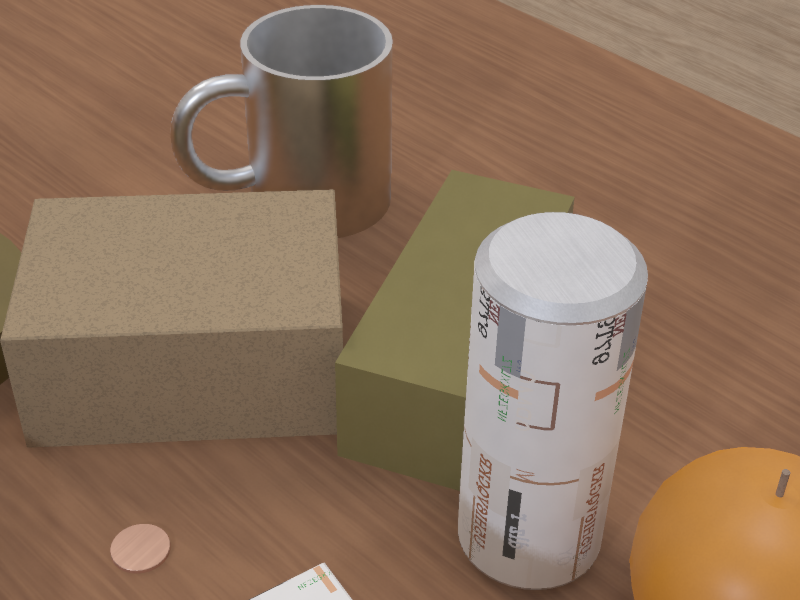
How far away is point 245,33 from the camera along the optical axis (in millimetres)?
596

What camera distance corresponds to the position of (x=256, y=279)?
506mm

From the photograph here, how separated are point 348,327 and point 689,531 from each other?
0.697 feet

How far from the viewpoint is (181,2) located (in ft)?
2.632

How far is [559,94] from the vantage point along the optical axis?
28.56 inches

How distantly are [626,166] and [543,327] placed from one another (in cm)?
30.9

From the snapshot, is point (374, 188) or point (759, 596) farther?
point (374, 188)

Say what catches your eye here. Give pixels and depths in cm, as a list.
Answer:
- mug (306, 111): 57.6 cm
- coin (140, 548): 47.6 cm

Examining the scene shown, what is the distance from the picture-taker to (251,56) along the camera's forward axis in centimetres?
58.0

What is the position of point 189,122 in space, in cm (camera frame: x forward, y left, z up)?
(58.9, 9.5, 8.0)

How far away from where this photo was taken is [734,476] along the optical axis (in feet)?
1.348

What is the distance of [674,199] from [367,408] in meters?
0.237

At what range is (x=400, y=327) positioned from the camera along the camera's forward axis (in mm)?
498

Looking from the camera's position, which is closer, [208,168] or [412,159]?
[208,168]

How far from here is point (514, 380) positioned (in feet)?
1.314

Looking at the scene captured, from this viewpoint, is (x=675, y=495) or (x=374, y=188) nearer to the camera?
(x=675, y=495)

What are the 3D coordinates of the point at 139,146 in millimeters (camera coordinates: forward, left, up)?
(680, 136, 80)

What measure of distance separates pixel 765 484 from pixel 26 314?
0.893 ft
